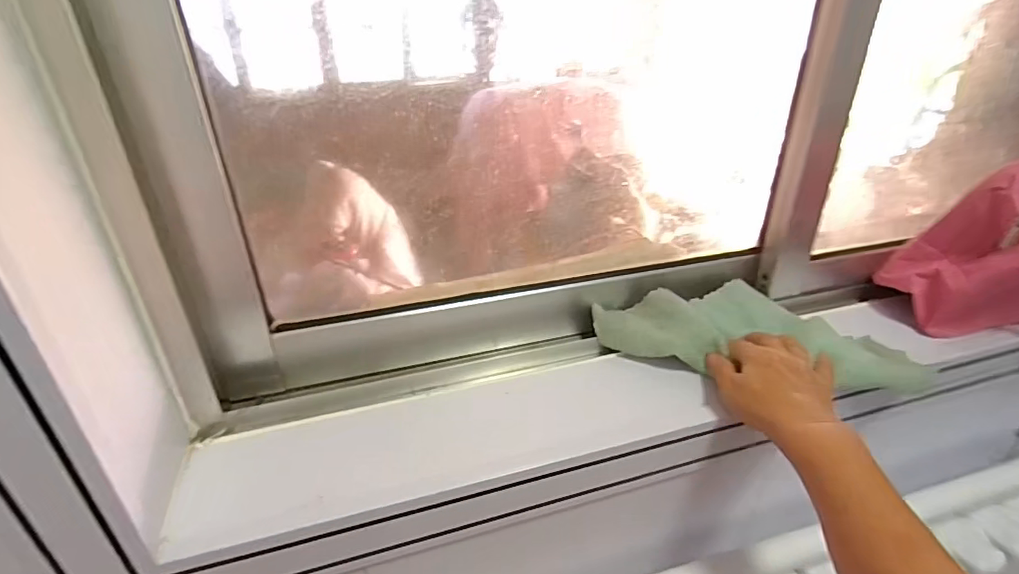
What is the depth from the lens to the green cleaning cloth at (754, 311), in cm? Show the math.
Opposite edges: (595, 335), (936, 371)
Real span parallel to the image plane: about 36.0 cm
Apparent span = sqrt((936 - 595)^2 + (371 - 335)^2) = 343 px
Focal length: about 520 px
Distance = focal length * real span / apparent span = 520 * 36.0 / 343 = 54.6 cm
